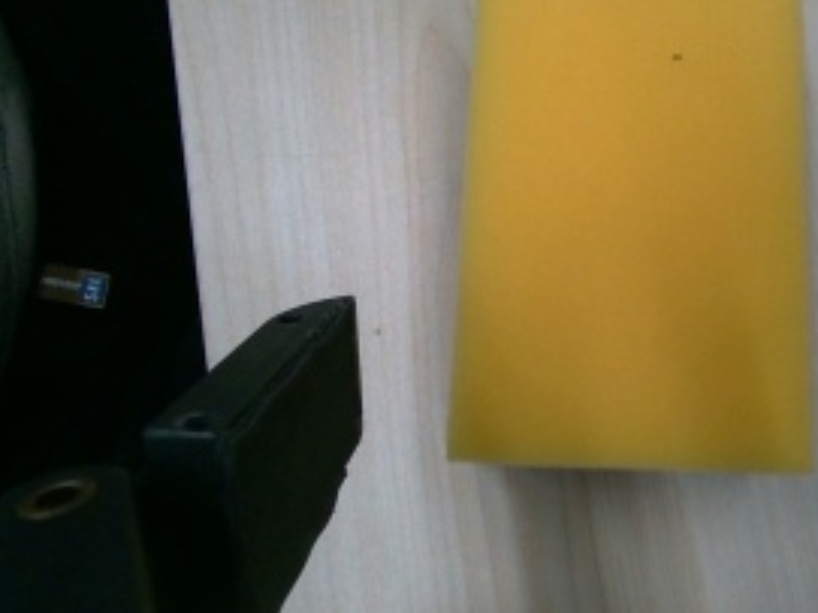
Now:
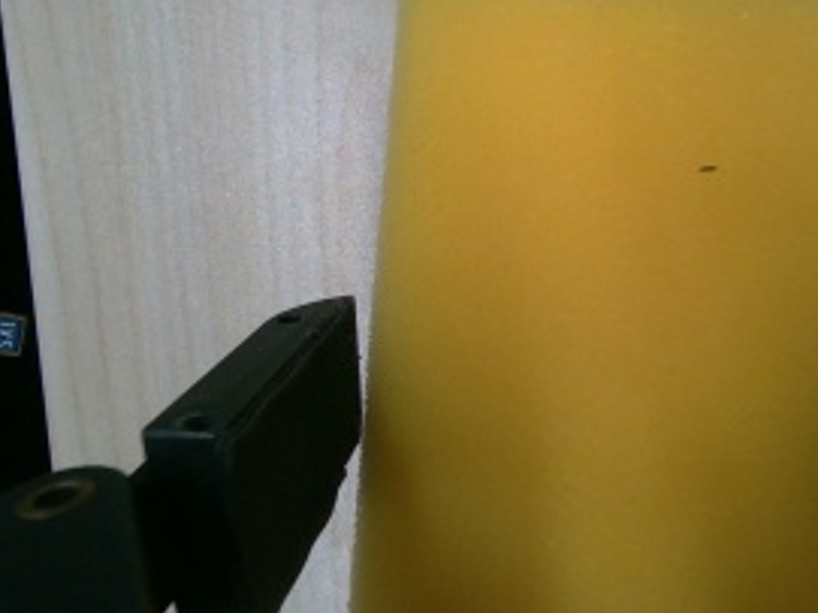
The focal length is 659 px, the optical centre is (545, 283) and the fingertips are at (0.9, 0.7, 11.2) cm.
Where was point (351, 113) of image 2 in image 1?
[422, 76]
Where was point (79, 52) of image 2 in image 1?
[228, 37]
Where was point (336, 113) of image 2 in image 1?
[412, 77]
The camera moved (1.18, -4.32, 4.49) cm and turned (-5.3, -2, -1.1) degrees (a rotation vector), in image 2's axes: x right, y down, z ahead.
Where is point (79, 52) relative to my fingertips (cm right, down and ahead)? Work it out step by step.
In image 1: (228, 37)
Lens distortion: small
Corrected for the turn = (228, 37) rotated by (5.3, 2, 1.1) degrees = (249, -37)
Parallax in x = 249 - 79 = 170 px
Pixels from centre = 249 - 545 = -296 px
Depth = (focal length * move right - pixels from centre * move ahead) / parallax = (659 * 1.18 - (-296) * 4.49) / 170 = (777.62 - (-1329.04)) / 170 = 2106.66 / 170 = 12.4 cm
Right of the camera = (x - centre x) * depth / focal length = (79 - 545) * 12.4 / 659 = -8.8 cm
Down from the camera = (y - centre y) * depth / focal length = (52 - 283) * 12.4 / 659 = -4.3 cm
Offset = (right, down, depth) - fingertips = (-8.8, -4.3, 12.4) - (0.9, 0.7, 11.2) = (-9.7, -5.0, 1.2) cm
Between the fingers? no
